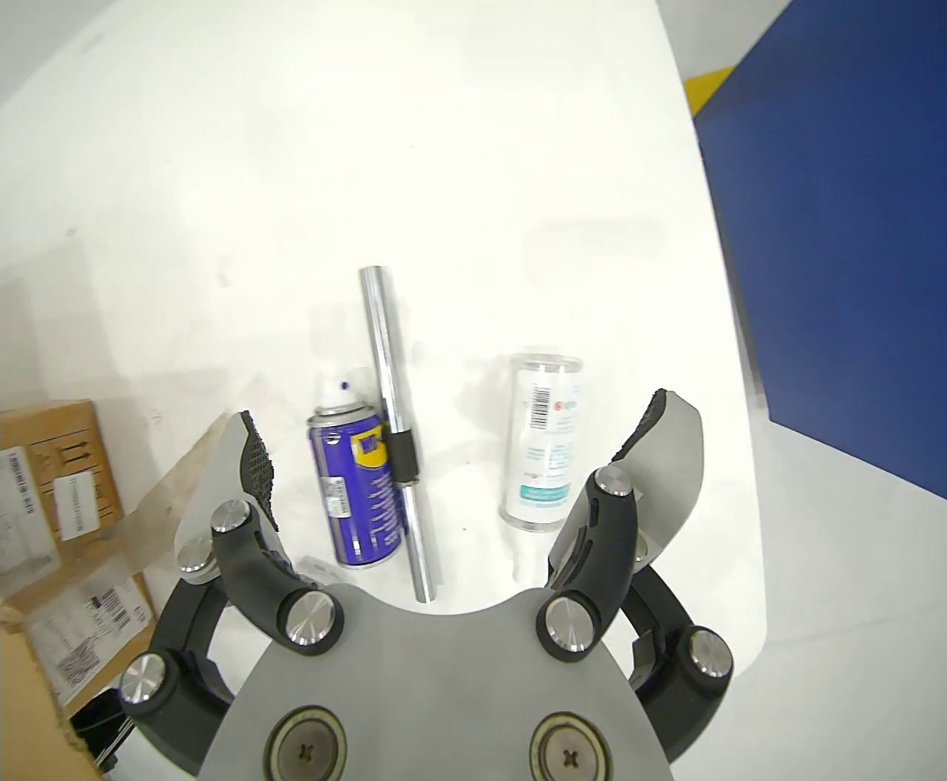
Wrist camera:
[INFO] approx. length of the white bottle at column 544, row 407: 4 in.
[INFO] the can at column 350, row 454 camera range: 8 in.
[INFO] the long polished steel rod at column 382, row 329 compared to the white bottle at column 544, row 407, nearer: The white bottle.
